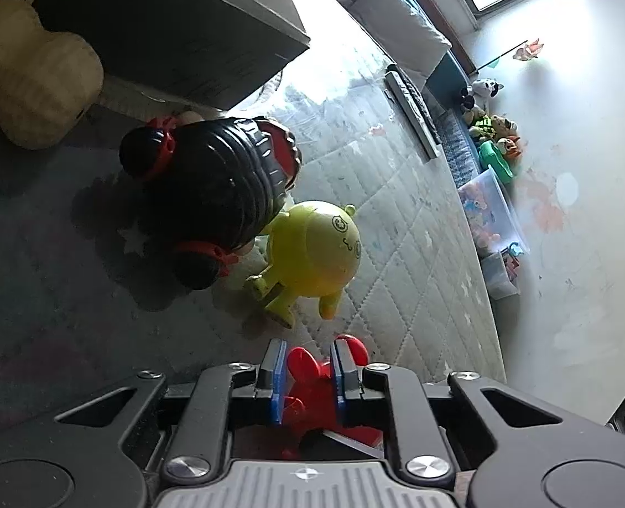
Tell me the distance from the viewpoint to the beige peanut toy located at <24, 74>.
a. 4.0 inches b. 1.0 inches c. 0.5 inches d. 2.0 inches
a
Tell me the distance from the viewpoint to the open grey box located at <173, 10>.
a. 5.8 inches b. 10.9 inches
a
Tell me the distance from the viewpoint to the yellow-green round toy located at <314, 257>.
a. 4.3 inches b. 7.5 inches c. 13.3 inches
b
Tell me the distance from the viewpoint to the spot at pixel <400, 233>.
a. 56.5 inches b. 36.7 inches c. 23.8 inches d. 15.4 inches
d
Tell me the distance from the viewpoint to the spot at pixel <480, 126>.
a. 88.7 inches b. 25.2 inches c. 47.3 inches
a
